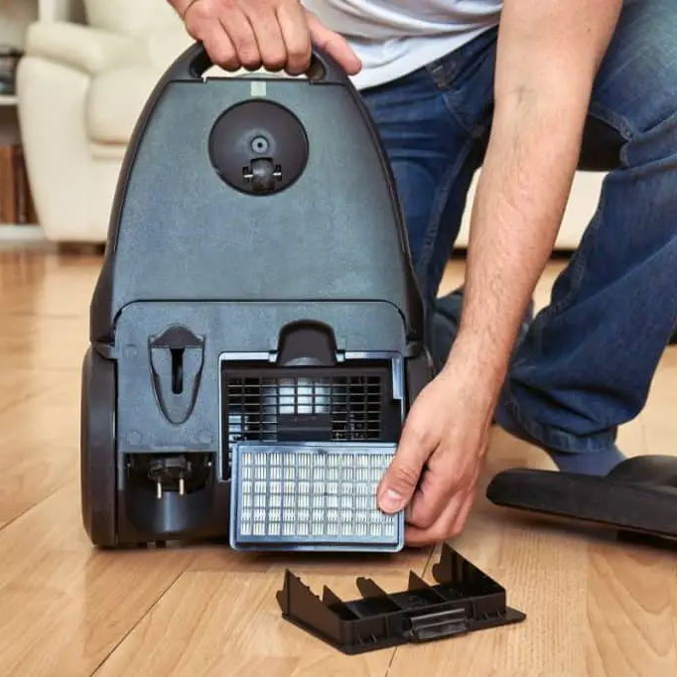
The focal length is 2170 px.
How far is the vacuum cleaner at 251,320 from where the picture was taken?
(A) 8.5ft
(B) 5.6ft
B
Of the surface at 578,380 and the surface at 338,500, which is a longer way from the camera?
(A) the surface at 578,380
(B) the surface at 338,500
A
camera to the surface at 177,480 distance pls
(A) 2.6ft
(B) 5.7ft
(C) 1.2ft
B
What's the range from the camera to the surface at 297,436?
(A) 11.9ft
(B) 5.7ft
B
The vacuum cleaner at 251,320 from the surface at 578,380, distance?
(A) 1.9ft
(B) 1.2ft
B
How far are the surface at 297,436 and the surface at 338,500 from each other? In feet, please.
0.2ft.
